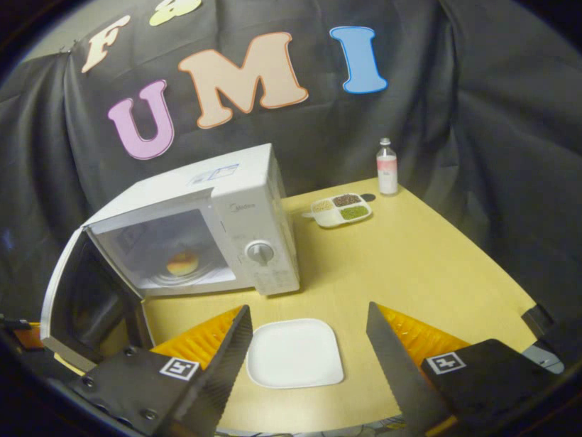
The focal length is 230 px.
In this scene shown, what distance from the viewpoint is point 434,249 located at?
40.6 cm

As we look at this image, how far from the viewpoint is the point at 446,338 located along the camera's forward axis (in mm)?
80

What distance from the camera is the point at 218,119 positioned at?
62.5cm

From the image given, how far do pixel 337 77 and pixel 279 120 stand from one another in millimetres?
244

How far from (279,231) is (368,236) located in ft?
0.859

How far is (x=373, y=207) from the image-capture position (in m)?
0.611

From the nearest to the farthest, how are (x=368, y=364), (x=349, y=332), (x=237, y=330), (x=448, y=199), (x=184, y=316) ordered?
(x=237, y=330) → (x=368, y=364) → (x=349, y=332) → (x=184, y=316) → (x=448, y=199)

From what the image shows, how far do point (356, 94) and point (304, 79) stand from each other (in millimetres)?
174

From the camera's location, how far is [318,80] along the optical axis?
56.9 centimetres

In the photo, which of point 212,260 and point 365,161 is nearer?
point 212,260

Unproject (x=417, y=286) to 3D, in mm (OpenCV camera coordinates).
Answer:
(227, 140, 347)

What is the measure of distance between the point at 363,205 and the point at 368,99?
396 mm

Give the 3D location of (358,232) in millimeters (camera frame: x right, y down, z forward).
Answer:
(165, 38, 536)

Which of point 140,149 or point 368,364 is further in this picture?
point 140,149

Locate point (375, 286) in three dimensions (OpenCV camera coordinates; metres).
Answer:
(0.153, 0.143, 0.379)

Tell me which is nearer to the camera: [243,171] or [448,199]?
[243,171]

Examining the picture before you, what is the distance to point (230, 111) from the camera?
614mm

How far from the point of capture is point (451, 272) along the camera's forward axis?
0.340 m

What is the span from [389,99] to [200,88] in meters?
0.611

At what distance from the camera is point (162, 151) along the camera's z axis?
0.666 m

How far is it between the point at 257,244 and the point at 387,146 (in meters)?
0.481

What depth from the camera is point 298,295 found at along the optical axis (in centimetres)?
40.9

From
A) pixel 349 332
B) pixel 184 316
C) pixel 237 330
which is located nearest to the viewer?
pixel 237 330
